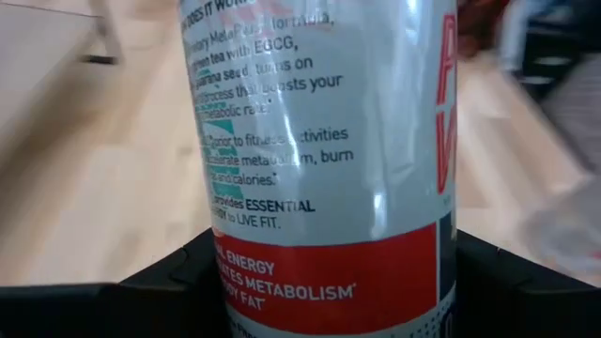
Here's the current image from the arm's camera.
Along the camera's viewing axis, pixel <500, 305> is 0.063m out.
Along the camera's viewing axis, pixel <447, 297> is 0.067m out.
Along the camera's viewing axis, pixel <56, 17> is 0.273m out.
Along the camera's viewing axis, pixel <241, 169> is 0.062m out.
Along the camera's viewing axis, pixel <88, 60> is 0.310m out.
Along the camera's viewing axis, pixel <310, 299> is 0.061m out.
